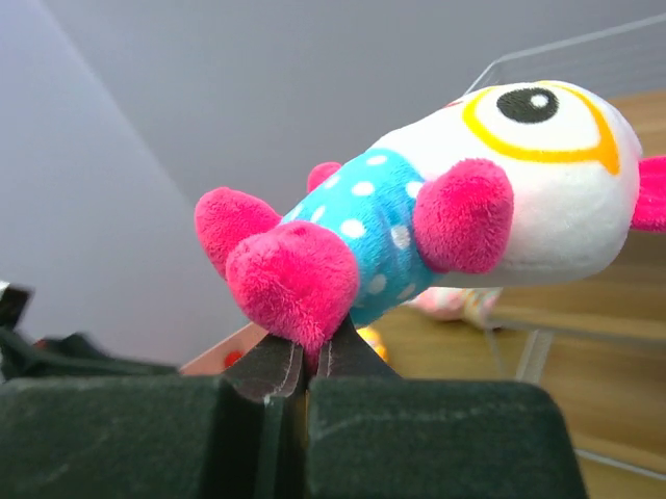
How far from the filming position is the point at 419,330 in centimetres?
84.2

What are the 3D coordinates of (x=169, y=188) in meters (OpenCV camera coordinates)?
(-0.406, -0.154, 0.992)

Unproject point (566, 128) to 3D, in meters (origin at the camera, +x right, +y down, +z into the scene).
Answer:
(0.077, -0.041, 0.135)

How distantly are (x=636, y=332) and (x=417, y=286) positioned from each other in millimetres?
354

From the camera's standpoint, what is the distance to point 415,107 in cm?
69.6

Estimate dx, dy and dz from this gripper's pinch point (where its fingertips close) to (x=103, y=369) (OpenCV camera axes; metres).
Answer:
(-0.178, 0.074, 0.171)

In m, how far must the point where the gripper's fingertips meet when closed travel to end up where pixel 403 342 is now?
0.722

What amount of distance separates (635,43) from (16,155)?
3.246ft

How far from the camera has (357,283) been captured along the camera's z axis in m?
0.107

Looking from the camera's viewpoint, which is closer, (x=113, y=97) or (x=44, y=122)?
(x=44, y=122)

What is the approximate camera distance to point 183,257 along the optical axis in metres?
1.009

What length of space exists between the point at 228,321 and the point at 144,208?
36.6 cm

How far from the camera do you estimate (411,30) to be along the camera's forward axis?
627 mm

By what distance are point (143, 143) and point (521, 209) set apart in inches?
38.99

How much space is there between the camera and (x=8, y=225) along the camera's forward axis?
28.36 inches

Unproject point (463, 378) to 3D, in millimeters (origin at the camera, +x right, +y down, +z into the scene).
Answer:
(221, 220, 703)

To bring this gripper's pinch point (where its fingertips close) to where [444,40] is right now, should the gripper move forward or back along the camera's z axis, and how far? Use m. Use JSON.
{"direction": "forward", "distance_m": 0.467}

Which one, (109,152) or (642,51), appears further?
(109,152)

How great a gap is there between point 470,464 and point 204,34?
2.891 ft

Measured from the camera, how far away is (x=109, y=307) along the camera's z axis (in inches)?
33.51

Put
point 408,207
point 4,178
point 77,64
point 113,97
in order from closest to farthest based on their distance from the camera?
point 408,207 → point 4,178 → point 77,64 → point 113,97

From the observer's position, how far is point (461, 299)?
77.3 cm

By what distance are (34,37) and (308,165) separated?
0.582m

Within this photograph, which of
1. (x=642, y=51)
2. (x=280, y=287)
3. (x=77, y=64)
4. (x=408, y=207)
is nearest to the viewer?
(x=280, y=287)

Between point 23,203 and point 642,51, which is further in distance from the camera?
point 23,203

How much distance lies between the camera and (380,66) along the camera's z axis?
67.5 centimetres

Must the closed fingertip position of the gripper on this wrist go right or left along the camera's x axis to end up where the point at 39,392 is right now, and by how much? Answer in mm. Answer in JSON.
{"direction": "left", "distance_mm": 19}
